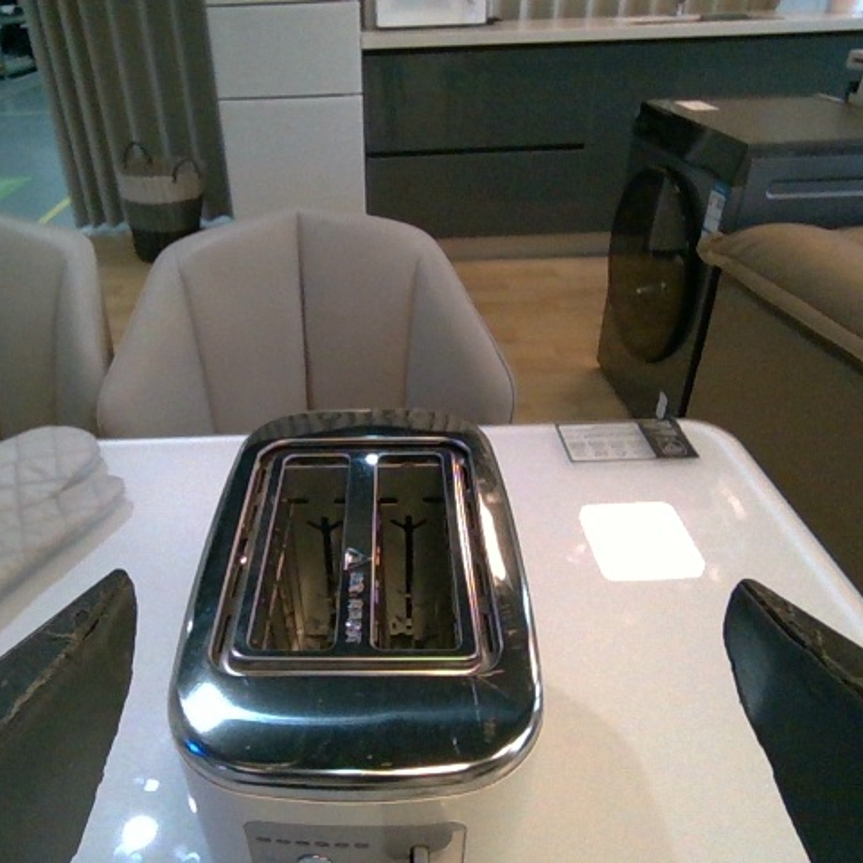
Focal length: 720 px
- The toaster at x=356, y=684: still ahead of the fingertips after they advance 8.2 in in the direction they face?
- no
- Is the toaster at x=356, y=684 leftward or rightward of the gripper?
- left
